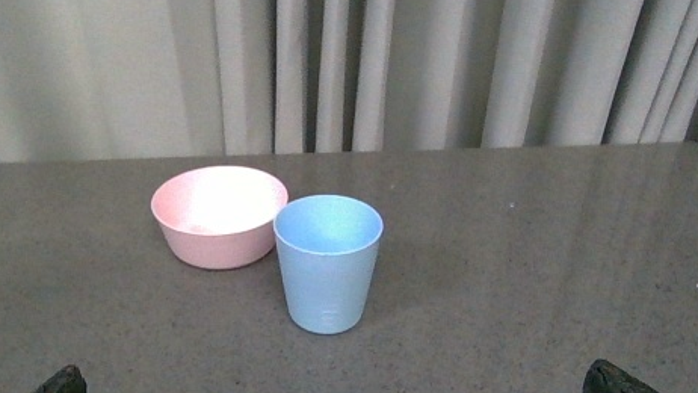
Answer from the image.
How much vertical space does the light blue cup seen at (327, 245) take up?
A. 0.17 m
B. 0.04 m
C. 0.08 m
C
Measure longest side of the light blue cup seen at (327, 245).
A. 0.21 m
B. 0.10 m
B
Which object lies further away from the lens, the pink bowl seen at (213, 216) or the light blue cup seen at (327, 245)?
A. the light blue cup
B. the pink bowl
B
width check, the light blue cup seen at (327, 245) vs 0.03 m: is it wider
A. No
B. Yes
B
